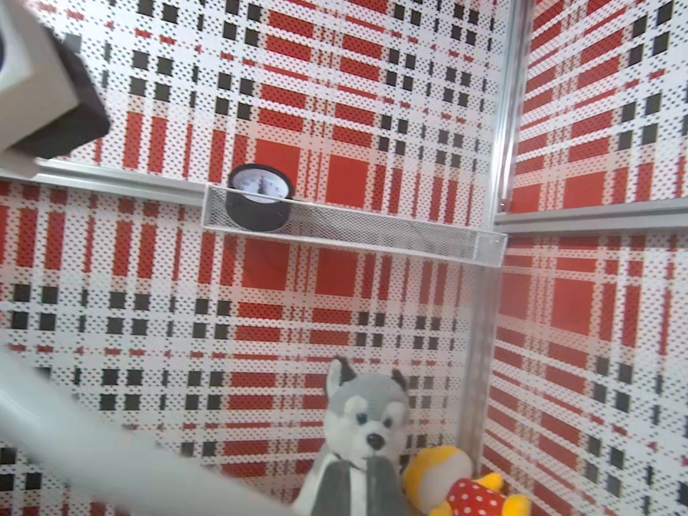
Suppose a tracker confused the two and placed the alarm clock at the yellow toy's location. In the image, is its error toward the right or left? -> Right
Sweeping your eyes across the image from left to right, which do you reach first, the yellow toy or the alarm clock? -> The alarm clock
